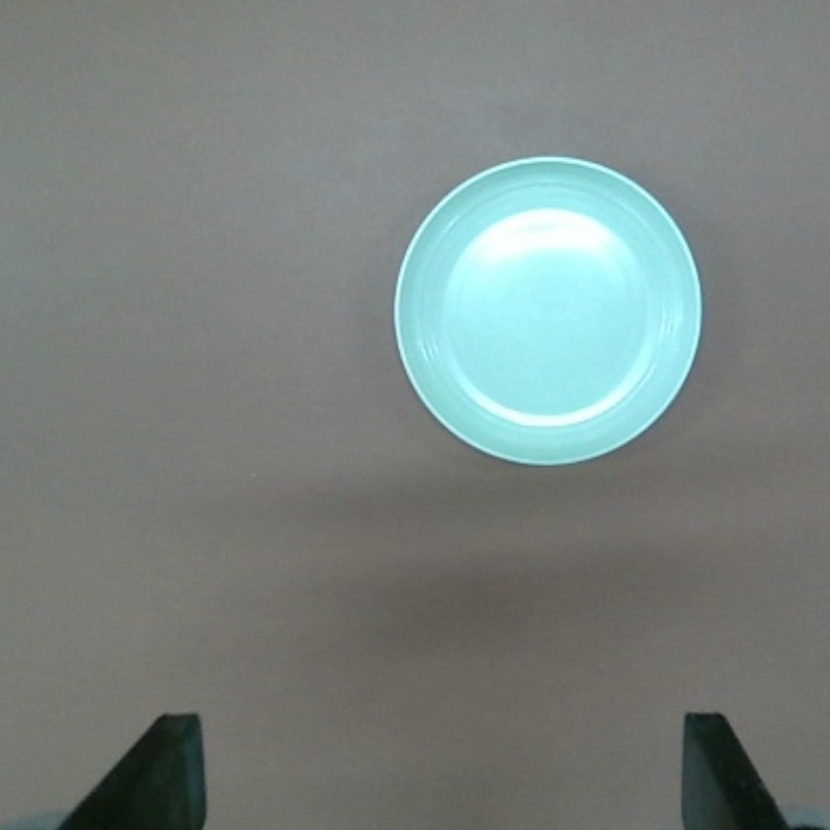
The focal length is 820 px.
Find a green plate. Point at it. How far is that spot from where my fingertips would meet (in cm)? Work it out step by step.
Where the fingertips would meet: pixel (446, 731), depth ≈ 16.4 cm
Green plate: pixel (548, 284), depth ≈ 54.0 cm
Ahead = object depth − fingertip depth = 54.0 − 16.4 = 37.6 cm
Right of the fingertips ≈ 4.4 cm
Down from the fingertips ≈ -15.5 cm
Distance = √(ahead² + right² + down²) = √(37.6² + 4.4² + (-15.5)²) = 40.9 cm
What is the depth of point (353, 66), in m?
0.524
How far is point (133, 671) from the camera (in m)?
0.588
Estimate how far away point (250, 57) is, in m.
0.524
